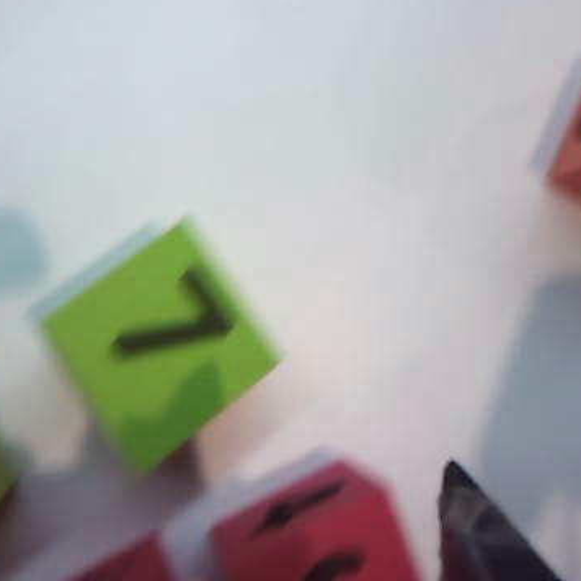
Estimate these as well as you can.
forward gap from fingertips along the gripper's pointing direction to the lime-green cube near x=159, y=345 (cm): 9.5
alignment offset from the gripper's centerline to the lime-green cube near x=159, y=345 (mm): left 25; down 59
